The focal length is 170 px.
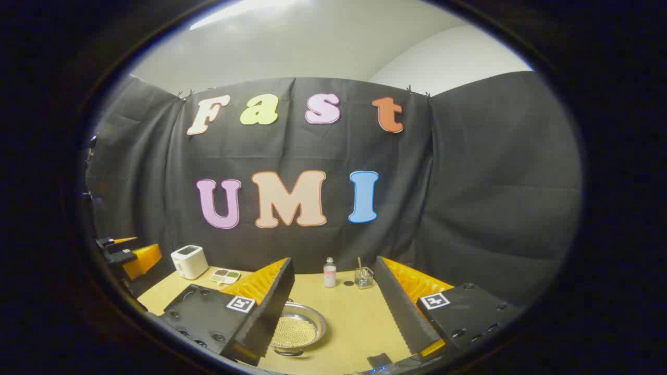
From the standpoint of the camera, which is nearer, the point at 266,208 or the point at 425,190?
the point at 266,208

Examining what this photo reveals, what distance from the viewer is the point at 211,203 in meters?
0.702

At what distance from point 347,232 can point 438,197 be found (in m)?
0.580

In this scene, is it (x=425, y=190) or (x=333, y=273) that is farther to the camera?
(x=425, y=190)

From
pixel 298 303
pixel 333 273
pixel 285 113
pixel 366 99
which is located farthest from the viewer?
pixel 366 99

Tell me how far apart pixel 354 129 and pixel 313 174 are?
393 millimetres

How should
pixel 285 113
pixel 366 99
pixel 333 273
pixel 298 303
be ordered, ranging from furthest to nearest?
pixel 366 99
pixel 285 113
pixel 333 273
pixel 298 303

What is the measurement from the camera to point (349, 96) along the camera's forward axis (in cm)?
96.2

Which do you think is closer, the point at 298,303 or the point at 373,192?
the point at 298,303

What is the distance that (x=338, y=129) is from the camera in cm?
92.5

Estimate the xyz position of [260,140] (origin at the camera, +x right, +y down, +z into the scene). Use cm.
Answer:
(-39.7, -31.2, 80.0)

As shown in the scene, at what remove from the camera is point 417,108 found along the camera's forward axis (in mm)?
1003

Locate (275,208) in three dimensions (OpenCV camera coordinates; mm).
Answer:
(-298, 99, 816)

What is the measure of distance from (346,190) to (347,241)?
0.332 m

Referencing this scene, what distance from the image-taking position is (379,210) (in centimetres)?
94.5

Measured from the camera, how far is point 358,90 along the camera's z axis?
979 mm

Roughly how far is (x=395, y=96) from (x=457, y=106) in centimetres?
48.8

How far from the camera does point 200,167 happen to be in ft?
2.230

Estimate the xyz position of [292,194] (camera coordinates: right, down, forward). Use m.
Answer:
(-0.216, 0.017, 0.841)

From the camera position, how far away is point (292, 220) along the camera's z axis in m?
0.842

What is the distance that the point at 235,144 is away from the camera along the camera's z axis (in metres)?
0.751

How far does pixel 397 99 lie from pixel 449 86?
490mm

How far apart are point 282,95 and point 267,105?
127mm
